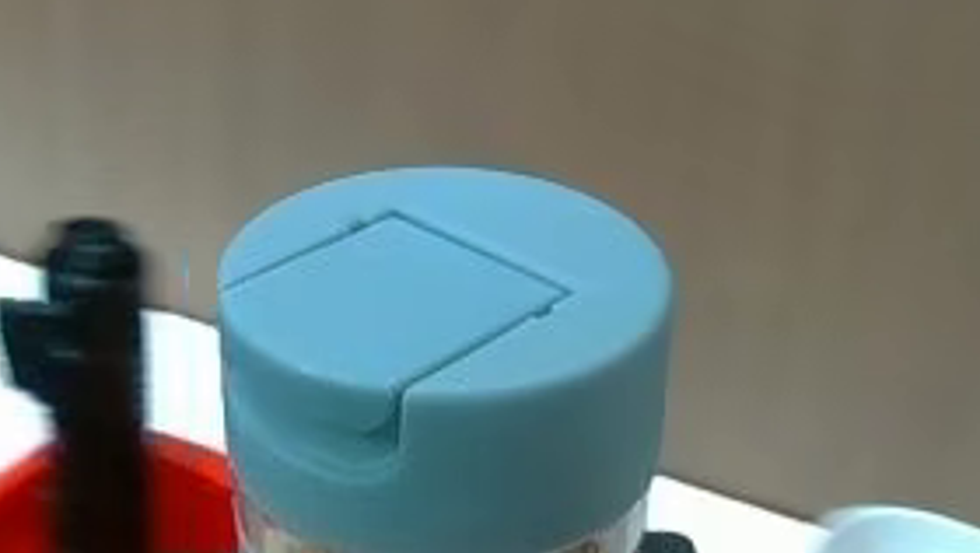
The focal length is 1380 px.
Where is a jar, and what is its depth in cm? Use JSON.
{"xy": [439, 337], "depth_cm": 12.2}
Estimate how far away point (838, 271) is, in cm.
55.1
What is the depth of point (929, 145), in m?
0.517
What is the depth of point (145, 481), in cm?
46.9
